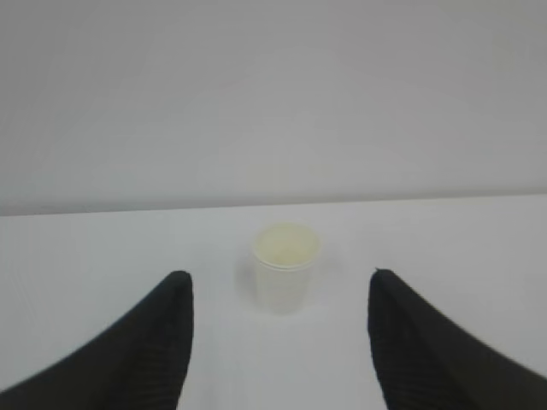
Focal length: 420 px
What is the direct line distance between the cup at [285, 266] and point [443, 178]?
0.366 meters
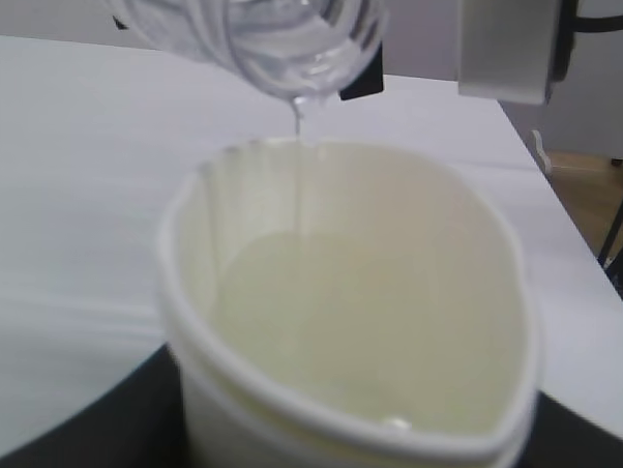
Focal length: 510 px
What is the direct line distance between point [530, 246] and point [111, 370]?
0.217 meters
